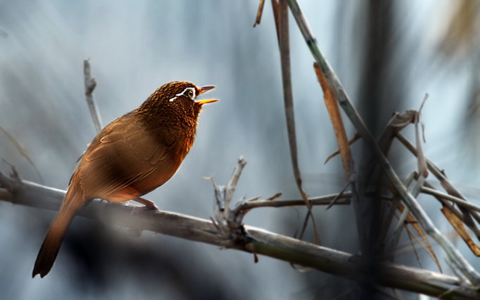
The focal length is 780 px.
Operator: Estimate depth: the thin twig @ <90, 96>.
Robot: About 600 millimetres.
